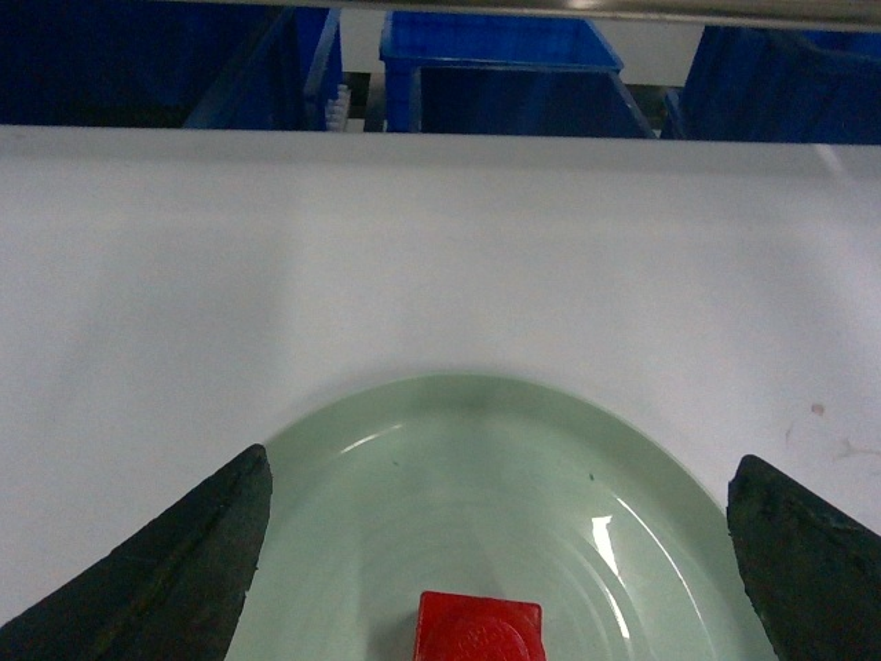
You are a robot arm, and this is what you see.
Query: To reach the red block, how far do I go left or right, up or down, forward or back? Reply in plain English.
Result: The red block is 0 cm to the left, 4 cm down and 1 cm back.
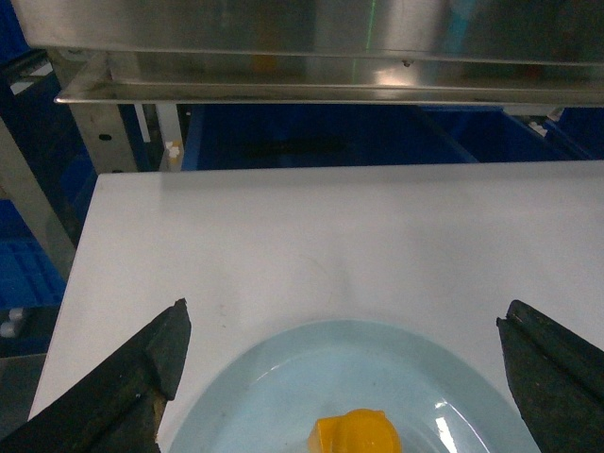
Query: To reach the yellow block, how far do I go left or right, up or down, forward or back? Reply in plain English.
Result: The yellow block is 1 cm to the right, 6 cm down and 1 cm forward.
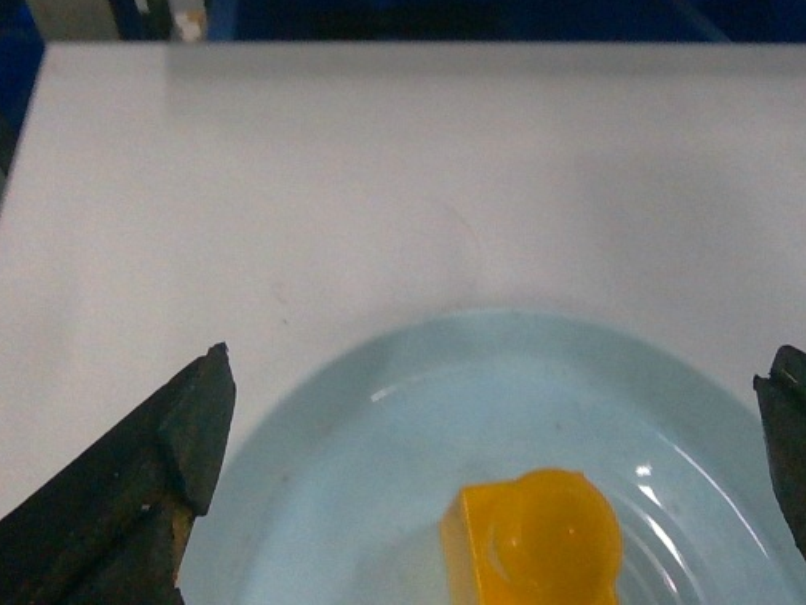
Query: To reach the yellow block at pixel (534, 541), how far do I go left or right, up or down, forward or back? Reply in plain English.
Result: The yellow block at pixel (534, 541) is 1 cm to the right, 4 cm down and 0 cm forward.
